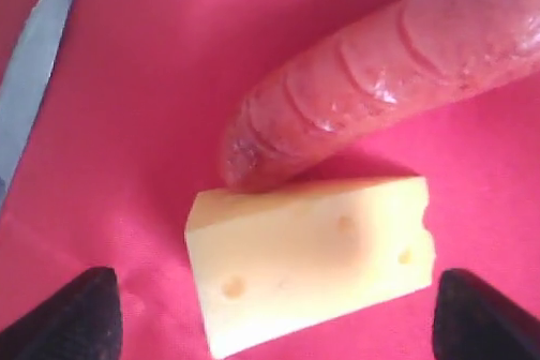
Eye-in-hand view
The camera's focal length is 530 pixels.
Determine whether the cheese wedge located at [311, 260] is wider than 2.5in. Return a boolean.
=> false
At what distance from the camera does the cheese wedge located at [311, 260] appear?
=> 13.5cm.
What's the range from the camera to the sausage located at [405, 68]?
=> It's 12.4cm away.
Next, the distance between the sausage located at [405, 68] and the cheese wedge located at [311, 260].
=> About 5.3cm, straight-line.
